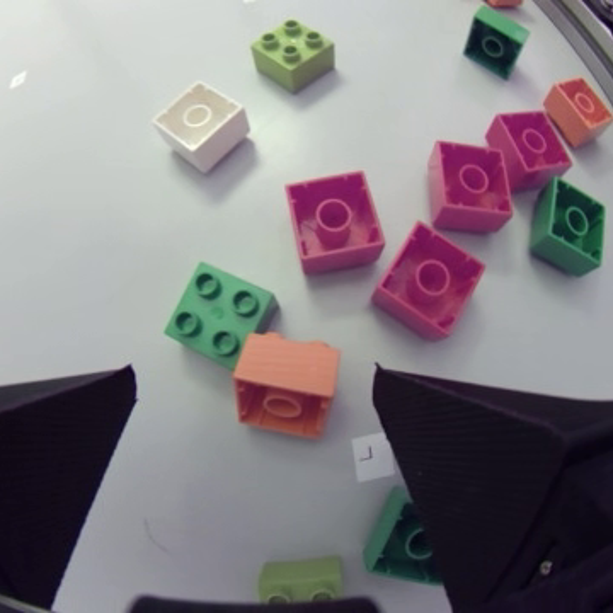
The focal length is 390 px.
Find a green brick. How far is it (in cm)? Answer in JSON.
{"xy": [225, 309], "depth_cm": 14.1}
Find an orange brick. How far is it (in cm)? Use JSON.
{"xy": [286, 368], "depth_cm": 11.8}
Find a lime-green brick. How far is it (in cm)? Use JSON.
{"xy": [293, 50], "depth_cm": 17.0}
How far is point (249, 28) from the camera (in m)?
0.21
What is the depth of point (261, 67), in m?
0.19
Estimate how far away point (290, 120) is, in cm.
18.1
